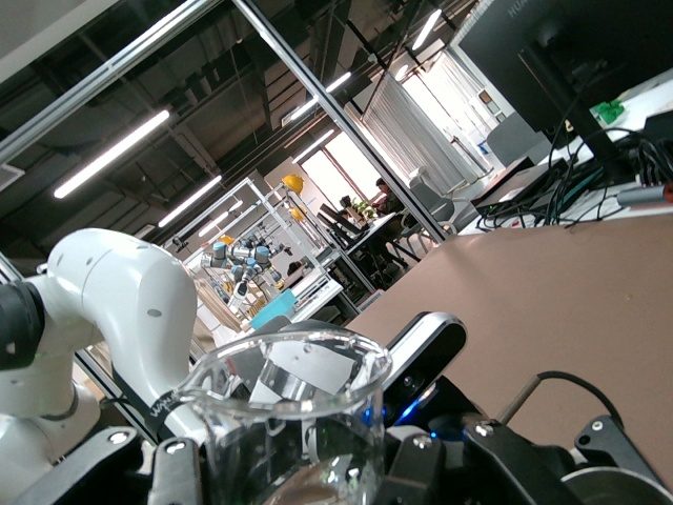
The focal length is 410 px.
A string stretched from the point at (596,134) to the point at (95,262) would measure 893 millimetres.
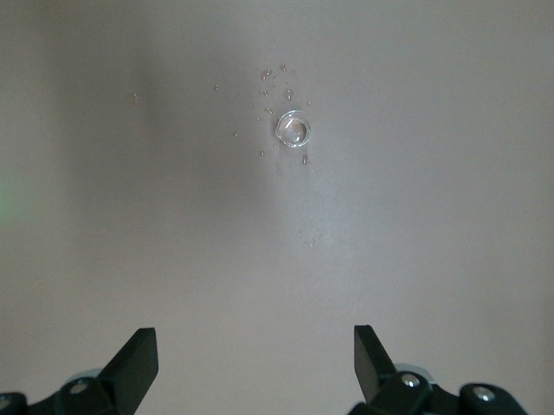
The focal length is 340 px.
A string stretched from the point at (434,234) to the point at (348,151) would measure 198 millimetres.
